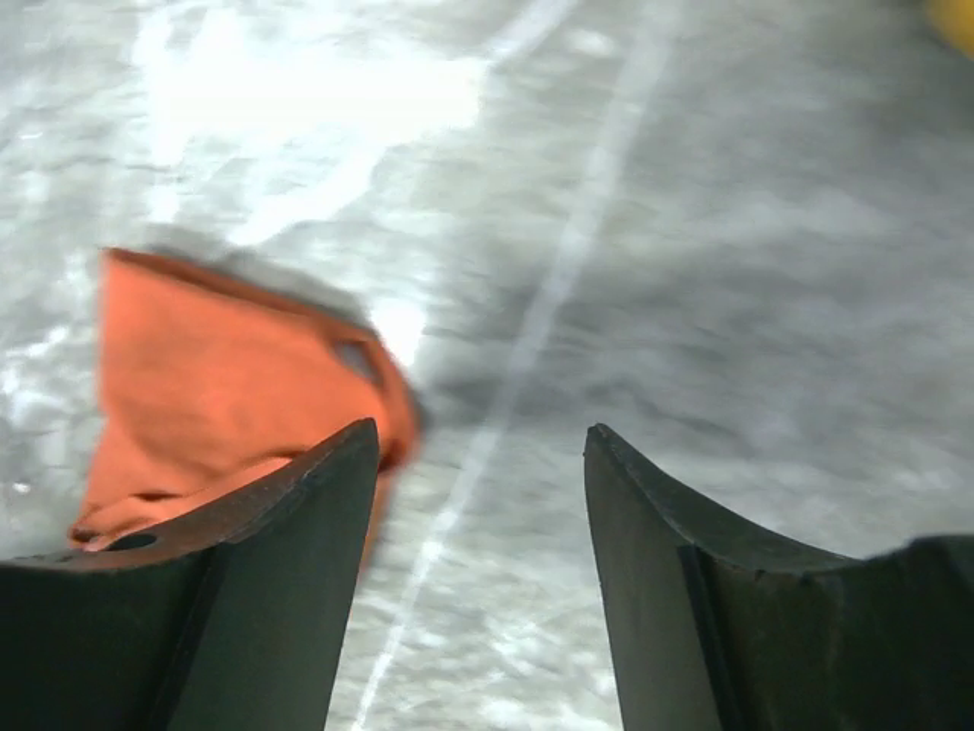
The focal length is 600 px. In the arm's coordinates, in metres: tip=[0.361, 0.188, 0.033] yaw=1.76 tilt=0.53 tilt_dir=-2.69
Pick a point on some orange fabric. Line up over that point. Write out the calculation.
Orange fabric: at (224, 373)
Going straight down, the gripper lands at: (491, 402)
Offset right in the picture: about -0.075 m
Offset up in the picture: about 0.007 m
Picture right, in the arm's axes = (cos(yaw), sin(yaw)) = (cos(1.76), sin(1.76)) = (-0.188, 0.982)
Picture up, in the arm's axes = (-sin(yaw), cos(yaw)) = (-0.982, -0.188)
Move = offset right * picture right + offset up * picture up = -0.075 * (-0.188, 0.982) + 0.007 * (-0.982, -0.188) = (0.007, -0.075) m
New position = tip + move = (0.361, 0.188) + (0.007, -0.075) = (0.368, 0.113) m
Distance to move = sqrt(0.007^2 + (-0.075)^2) = 0.075 m
Lined up already (within 0.02 m)? 0.075 >= 0.02, so no
